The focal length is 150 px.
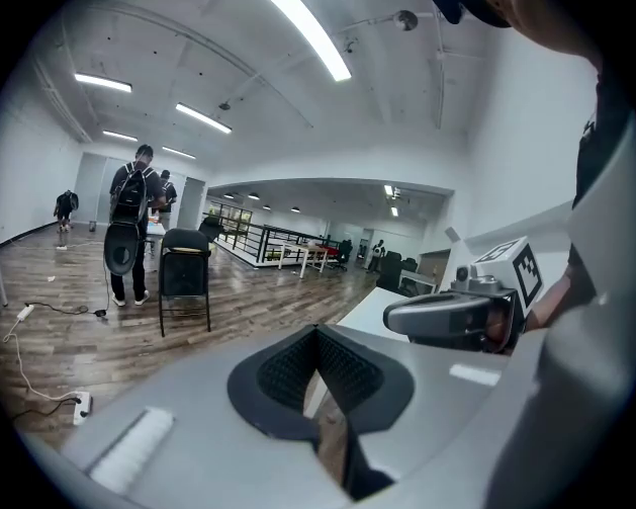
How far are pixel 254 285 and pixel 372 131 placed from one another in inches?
134.97

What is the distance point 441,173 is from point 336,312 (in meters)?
2.59

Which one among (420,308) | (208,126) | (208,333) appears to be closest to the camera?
(420,308)

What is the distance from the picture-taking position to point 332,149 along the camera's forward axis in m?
2.55

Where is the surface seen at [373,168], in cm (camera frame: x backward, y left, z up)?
(-215.7, -89.0, 136.8)

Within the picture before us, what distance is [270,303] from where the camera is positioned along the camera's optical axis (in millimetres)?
2107

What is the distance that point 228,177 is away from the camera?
4576 mm

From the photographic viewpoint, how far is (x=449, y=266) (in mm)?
1713

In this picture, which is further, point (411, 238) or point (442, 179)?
point (411, 238)

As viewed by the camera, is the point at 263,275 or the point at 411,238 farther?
the point at 411,238

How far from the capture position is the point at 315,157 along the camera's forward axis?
2.73 meters

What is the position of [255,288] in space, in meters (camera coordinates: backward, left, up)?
(-2.422, 1.052, -0.583)

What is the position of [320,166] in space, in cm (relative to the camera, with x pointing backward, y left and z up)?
(-266.9, -4.2, 168.6)

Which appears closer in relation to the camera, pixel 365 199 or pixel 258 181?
pixel 258 181

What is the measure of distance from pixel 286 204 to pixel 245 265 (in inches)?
119.35

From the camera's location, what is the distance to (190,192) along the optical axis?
4.44 meters

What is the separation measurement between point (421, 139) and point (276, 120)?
3.06m

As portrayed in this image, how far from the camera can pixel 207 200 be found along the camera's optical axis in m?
4.87

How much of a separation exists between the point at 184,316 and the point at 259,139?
468.0 cm

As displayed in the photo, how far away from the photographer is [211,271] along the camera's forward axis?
2.53m

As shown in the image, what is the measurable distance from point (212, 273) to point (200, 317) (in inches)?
54.33

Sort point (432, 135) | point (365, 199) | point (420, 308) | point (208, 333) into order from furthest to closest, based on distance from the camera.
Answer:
point (365, 199), point (432, 135), point (208, 333), point (420, 308)

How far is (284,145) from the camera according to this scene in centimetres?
318.2
